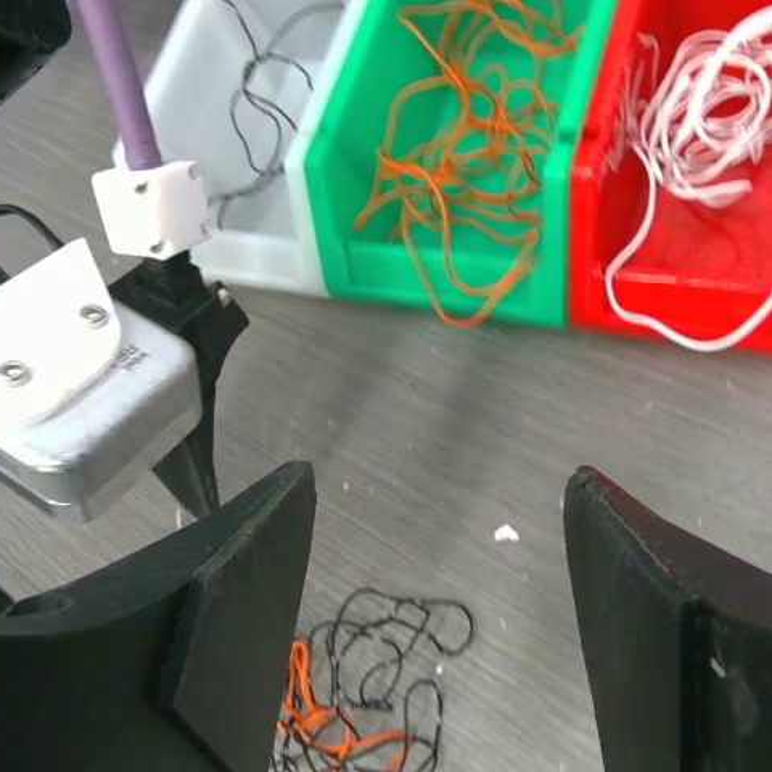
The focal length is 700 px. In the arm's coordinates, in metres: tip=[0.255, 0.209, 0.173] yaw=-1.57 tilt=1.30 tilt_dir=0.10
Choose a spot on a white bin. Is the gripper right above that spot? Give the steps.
White bin: pixel (259, 253)
Spot straight below the gripper: (568, 582)
Gap right in the image: about -0.133 m
Gap up in the image: about 0.159 m
Image right, in the arm's axes = (cos(yaw), sin(yaw)) = (cos(-1.57), sin(-1.57)) = (0.001, -1.000)
Image up, in the arm's axes = (-sin(yaw), cos(yaw)) = (1.000, 0.001)
Move = gap right * image right + gap up * image up = -0.133 * (0.001, -1.000) + 0.159 * (1.000, 0.001) = (0.159, 0.133) m
Goal = tip + move = (0.255, 0.209) + (0.159, 0.133) = (0.414, 0.342) m
Length of the move = sqrt(0.159^2 + 0.133^2) = 0.207 m
Lined up (within 0.02 m)? 0.207 >= 0.02, so no
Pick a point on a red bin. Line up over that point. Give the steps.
Red bin: pixel (714, 258)
Spot straight below the gripper: (568, 582)
Gap right in the image: about 0.076 m
Gap up in the image: about 0.132 m
Image right, in the arm's axes = (cos(yaw), sin(yaw)) = (cos(-1.57), sin(-1.57)) = (0.001, -1.000)
Image up, in the arm's axes = (-sin(yaw), cos(yaw)) = (1.000, 0.001)
Move = gap right * image right + gap up * image up = 0.076 * (0.001, -1.000) + 0.132 * (1.000, 0.001) = (0.132, -0.076) m
Goal = tip + move = (0.255, 0.209) + (0.132, -0.076) = (0.387, 0.133) m
Length of the move = sqrt(0.132^2 + (-0.076)^2) = 0.152 m
Lined up before the move (within 0.02 m)? 0.152 >= 0.02, so no
